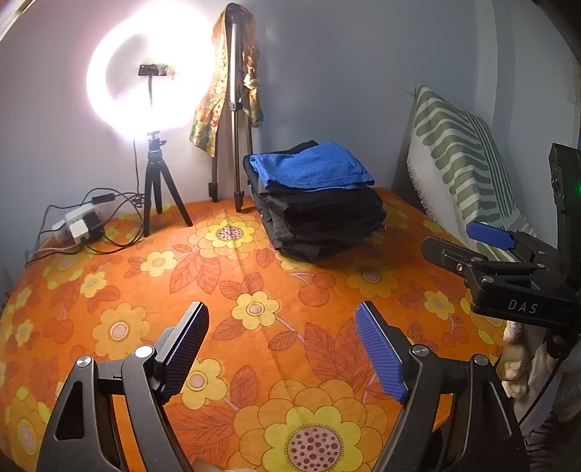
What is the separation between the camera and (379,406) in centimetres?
19.5

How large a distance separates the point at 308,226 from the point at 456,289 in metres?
0.324

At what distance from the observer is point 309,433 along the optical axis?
171 millimetres

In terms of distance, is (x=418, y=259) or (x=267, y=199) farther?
(x=418, y=259)

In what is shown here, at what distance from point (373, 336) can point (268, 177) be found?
0.326m

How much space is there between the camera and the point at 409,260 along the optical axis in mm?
433

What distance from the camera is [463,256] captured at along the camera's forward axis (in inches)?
4.57

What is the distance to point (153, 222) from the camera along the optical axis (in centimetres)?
48.4

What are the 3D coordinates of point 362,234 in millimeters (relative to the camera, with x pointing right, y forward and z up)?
(138, 430, 4)

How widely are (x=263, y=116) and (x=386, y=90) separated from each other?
0.414m

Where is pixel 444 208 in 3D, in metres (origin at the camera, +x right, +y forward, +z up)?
(0.481, 0.601, 0.089)

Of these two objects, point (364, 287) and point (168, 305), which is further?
point (364, 287)

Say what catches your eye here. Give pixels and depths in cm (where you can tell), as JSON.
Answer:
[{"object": "glaring ring light", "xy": [151, 82]}, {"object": "taller tripod", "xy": [234, 113], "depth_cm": 42.9}]

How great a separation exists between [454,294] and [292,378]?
13.30 inches

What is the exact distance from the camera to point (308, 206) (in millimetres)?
349

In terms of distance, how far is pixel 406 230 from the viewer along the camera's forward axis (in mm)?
543

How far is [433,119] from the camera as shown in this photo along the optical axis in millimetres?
583

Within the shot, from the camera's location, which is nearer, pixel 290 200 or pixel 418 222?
pixel 290 200
